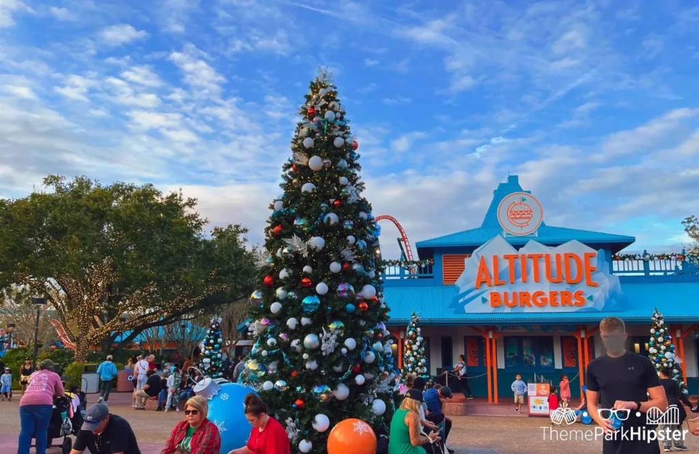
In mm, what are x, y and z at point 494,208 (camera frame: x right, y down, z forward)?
(6851, -887, 24656)

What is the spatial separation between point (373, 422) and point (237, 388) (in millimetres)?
1969

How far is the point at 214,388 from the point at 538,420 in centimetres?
1067

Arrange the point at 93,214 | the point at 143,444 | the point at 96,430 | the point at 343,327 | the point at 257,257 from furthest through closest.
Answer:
the point at 93,214 > the point at 143,444 > the point at 257,257 > the point at 343,327 > the point at 96,430

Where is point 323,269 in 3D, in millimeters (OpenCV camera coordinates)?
(-363, 595, 7398)

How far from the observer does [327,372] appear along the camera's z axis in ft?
22.6

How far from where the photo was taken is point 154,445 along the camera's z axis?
32.8ft

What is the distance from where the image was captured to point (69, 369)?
23.2 m

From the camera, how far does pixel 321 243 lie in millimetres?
7262

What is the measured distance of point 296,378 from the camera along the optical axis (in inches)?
277

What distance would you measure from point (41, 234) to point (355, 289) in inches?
848

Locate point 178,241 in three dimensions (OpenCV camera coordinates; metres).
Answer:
(-8.49, 0.73, 25.92)

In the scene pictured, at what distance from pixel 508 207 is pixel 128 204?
17707mm

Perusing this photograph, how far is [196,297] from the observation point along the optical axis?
2775 centimetres

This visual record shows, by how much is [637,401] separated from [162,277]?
23.8 metres

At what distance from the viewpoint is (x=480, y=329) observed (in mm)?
18797

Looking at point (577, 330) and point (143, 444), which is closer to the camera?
point (143, 444)

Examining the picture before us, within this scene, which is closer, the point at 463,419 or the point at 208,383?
the point at 208,383

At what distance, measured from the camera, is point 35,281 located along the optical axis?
25.7 metres

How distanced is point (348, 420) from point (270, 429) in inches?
58.1

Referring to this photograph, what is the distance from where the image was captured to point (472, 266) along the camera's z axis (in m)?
19.2

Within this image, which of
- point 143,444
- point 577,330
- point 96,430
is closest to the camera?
point 96,430
